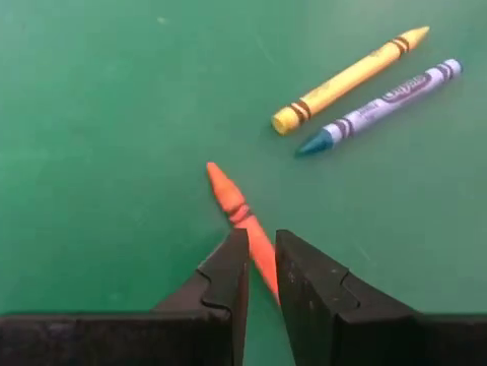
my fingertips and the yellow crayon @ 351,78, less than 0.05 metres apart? no
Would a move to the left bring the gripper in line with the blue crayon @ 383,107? no
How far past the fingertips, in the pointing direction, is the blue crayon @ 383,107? 4.5 centimetres
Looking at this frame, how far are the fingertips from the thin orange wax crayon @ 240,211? 1.9 centimetres
